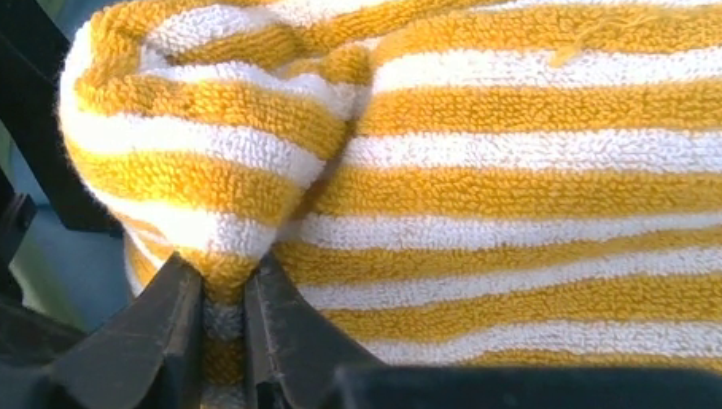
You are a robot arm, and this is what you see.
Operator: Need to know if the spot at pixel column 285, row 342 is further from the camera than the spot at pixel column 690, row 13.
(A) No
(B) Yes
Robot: A
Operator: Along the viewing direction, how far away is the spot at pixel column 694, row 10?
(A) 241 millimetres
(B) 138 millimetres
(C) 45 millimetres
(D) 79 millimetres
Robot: B
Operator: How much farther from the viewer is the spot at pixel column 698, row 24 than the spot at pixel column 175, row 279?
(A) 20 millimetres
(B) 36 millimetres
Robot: A
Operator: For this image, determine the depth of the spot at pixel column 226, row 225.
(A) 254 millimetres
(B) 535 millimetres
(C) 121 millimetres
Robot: C
